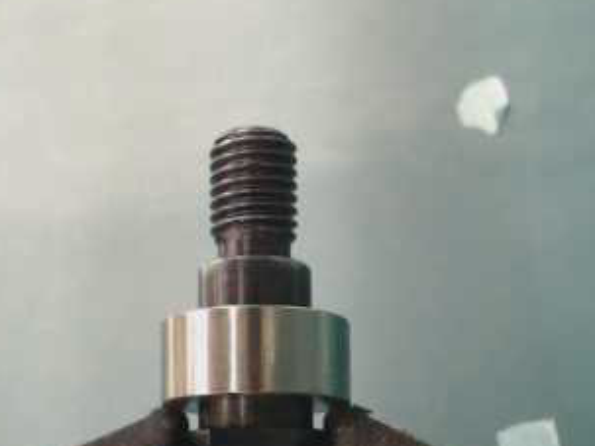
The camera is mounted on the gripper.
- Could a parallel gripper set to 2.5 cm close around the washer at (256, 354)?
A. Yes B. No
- A
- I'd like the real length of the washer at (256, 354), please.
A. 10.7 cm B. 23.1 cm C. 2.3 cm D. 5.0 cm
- C
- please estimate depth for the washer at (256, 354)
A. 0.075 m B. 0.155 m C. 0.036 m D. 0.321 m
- B
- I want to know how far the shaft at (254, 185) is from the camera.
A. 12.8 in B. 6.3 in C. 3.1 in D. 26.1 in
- B
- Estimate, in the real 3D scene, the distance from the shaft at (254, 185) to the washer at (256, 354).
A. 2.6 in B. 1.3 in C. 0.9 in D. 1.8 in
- C
